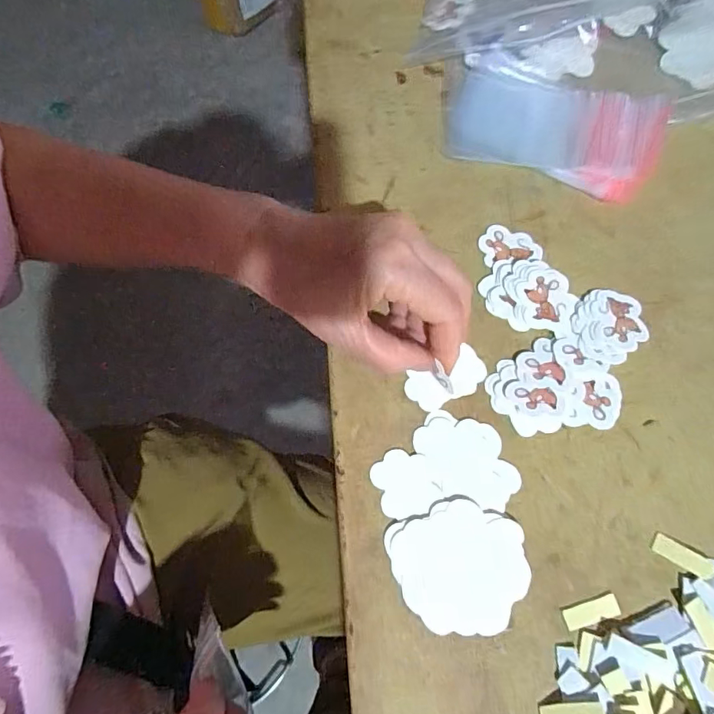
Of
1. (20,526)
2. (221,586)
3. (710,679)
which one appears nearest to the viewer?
(710,679)

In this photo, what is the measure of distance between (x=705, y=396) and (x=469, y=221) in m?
0.182

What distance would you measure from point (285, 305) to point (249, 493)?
19.3cm

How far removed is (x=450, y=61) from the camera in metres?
0.391

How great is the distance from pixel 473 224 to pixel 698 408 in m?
0.180

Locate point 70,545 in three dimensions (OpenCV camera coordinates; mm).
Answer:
(-168, 111, 285)

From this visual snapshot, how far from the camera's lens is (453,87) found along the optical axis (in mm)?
383

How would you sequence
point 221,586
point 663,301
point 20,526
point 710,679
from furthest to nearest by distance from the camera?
point 221,586, point 663,301, point 20,526, point 710,679

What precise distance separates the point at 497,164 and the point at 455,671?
1.058 feet

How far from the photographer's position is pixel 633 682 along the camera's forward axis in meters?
0.225

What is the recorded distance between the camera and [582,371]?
0.289 meters

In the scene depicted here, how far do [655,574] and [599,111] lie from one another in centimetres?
30.9

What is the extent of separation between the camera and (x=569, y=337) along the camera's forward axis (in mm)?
297

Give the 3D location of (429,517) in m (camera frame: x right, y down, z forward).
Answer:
(0.039, 0.086, 0.261)

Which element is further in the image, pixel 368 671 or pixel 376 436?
pixel 376 436

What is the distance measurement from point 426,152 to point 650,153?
0.507 feet

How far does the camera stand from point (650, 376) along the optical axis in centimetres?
28.9

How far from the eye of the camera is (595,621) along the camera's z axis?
242 millimetres

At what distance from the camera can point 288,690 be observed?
0.923 meters

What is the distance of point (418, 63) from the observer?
0.402 m

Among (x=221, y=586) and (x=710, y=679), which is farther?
(x=221, y=586)

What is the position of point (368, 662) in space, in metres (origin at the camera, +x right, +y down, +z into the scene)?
(0.006, 0.151, 0.240)

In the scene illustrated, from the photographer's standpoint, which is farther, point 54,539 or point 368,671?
point 54,539
